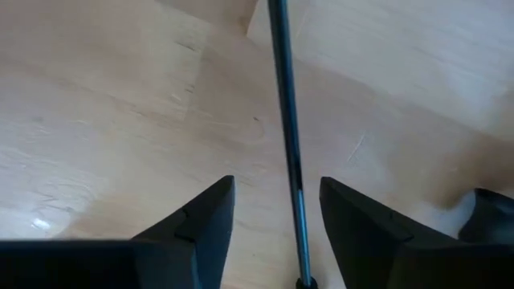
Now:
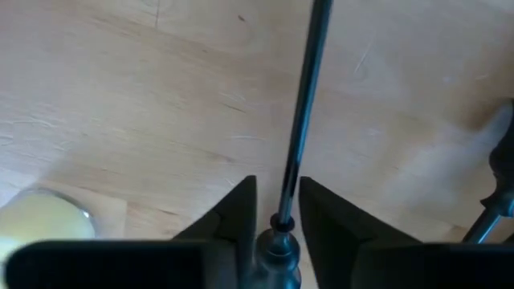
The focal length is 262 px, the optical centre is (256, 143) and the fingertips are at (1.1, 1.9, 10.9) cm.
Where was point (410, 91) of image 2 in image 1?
[393, 176]
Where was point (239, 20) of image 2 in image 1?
[254, 120]
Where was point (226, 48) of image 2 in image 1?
[242, 139]
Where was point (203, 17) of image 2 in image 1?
[224, 116]
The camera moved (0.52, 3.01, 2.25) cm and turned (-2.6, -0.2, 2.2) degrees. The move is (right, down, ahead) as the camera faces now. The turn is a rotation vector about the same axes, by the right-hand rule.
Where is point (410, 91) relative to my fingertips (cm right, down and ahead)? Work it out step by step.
Match in image 1: (393, 176)
Lens distortion: small
Corrected for the turn = (393, 176) rotated by (2.6, 0.2, -2.2) degrees = (395, 159)
Parallax in y = 159 − 91 = 68 px
Pixels from centre = 159 − 143 = 16 px
Depth = (focal length × move down − pixels from centre × move ahead) ÷ parallax = (262 × 3.01 − 16 × 2.25) ÷ 68 = (788.62 − 36) ÷ 68 = 752.62 ÷ 68 = 11.1 cm
Right of the camera = (x − centre x) × depth ÷ focal length = (410 − 256) × 11.1 ÷ 262 = 6.5 cm
Down from the camera = (y − centre y) × depth ÷ focal length = (91 − 143) × 11.1 ÷ 262 = -2.2 cm
Offset = (right, down, depth) − fingertips = (6.5, -2.2, 11.1) − (1.1, 1.9, 10.9) = (5.4, -4.1, 0.2) cm
Between the fingers? no
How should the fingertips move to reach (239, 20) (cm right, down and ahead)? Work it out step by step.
Match in image 1: (254, 120)
Lens distortion: small
Corrected for the turn = (254, 120) rotated by (2.6, 0.2, -2.2) degrees = (254, 108)
Parallax in y = 108 − 20 = 88 px
Pixels from centre = 108 − 143 = -35 px
Depth = (focal length × move down − pixels from centre × move ahead) ÷ parallax = (262 × 3.01 − (-35) × 2.25) ÷ 88 = (788.62 − (-78.75)) ÷ 88 = 867.37 ÷ 88 = 9.9 cm
Right of the camera = (x − centre x) × depth ÷ focal length = (239 − 256) × 9.9 ÷ 262 = -0.6 cm
Down from the camera = (y − centre y) × depth ÷ focal length = (20 − 143) × 9.9 ÷ 262 = -4.6 cm
Offset = (right, down, depth) − fingertips = (-0.6, -4.6, 9.9) − (1.1, 1.9, 10.9) = (-1.7, -6.5, -1.0) cm
Between the fingers? no
